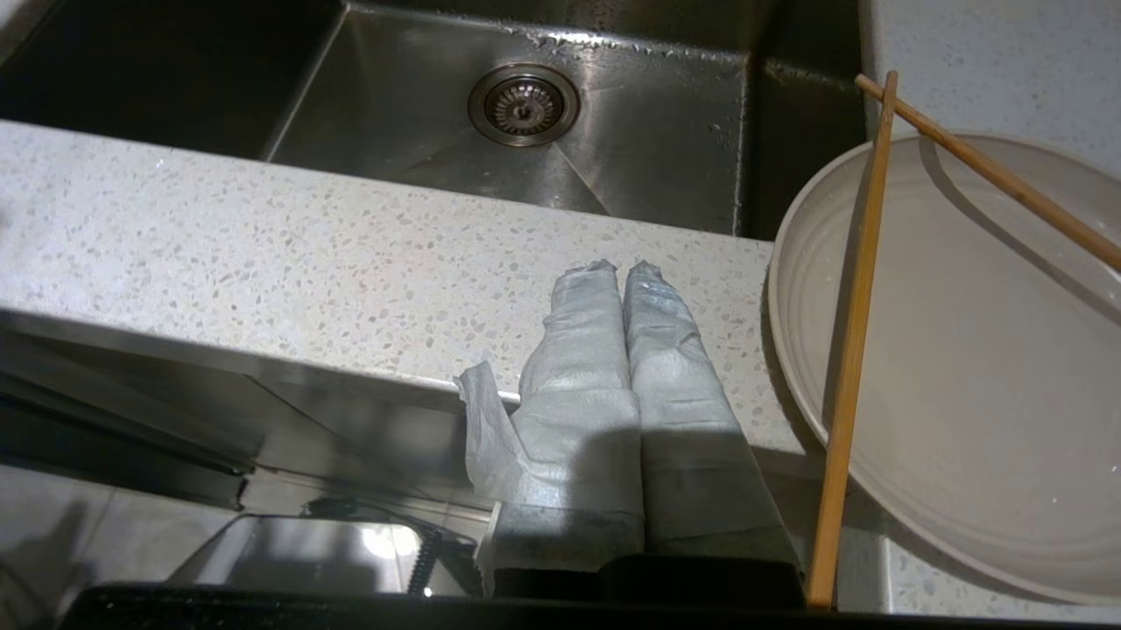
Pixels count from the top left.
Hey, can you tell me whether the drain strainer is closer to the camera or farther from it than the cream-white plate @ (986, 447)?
farther
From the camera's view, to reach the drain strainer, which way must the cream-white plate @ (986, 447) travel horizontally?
left
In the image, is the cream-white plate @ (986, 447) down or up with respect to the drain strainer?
down
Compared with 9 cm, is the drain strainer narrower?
no
